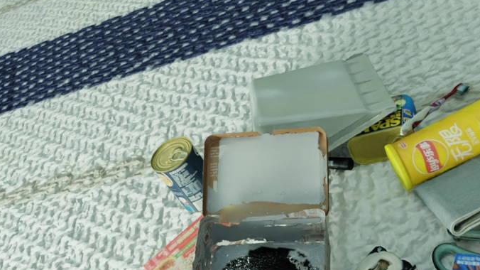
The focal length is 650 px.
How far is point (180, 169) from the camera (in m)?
1.033
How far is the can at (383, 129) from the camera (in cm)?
98.7
